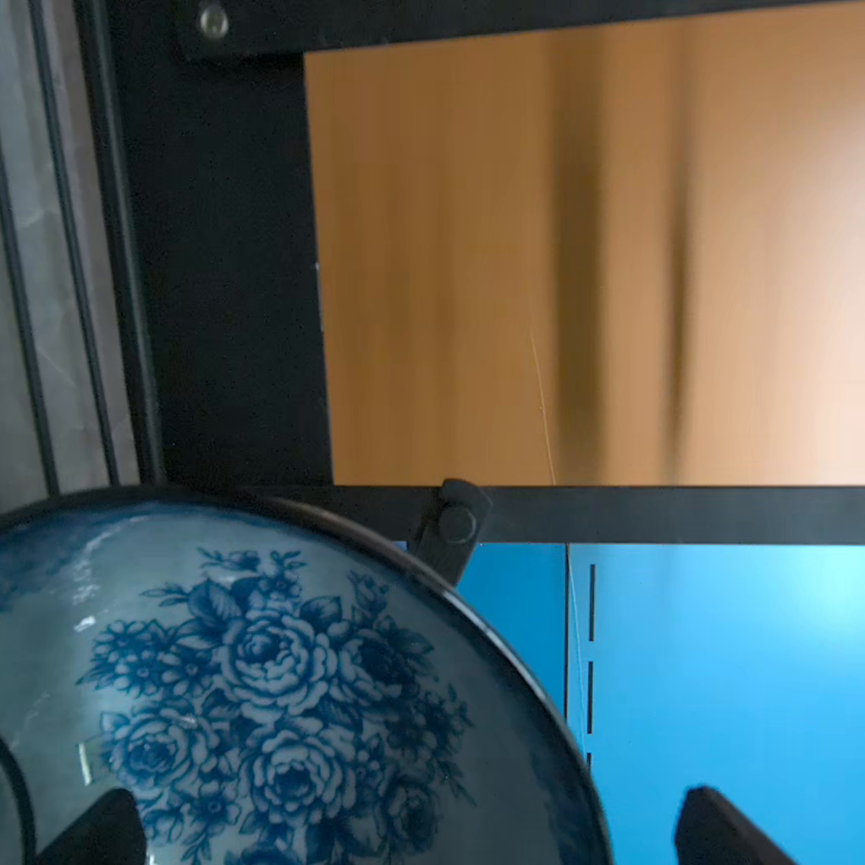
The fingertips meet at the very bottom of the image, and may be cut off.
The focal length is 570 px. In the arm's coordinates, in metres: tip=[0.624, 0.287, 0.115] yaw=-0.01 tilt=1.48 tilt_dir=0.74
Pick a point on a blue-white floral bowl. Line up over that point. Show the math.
Blue-white floral bowl: pixel (216, 653)
Where the gripper would land: (413, 816)
Gap right in the image ≈ 0.018 m, ignoring height (the point only appears left of the landing spot because of the viewpoint)
Gap up in the image ≈ 0.025 m
Image right, in the arm's axes = (cos(yaw), sin(yaw)) = (cos(-0.01), sin(-0.01)) = (1.000, -0.010)
Image up, in the arm's axes = (-sin(yaw), cos(yaw)) = (0.010, 1.000)
Move = gap right * image right + gap up * image up = 0.018 * (1.000, -0.010) + 0.025 * (0.010, 1.000) = (0.018, 0.025) m
Goal = tip + move = (0.624, 0.287) + (0.018, 0.025) = (0.642, 0.312) m
Length of the move = sqrt(0.018^2 + 0.025^2) = 0.031 m
Lined up before moving (within 0.02 m)? 0.031 >= 0.02, so no
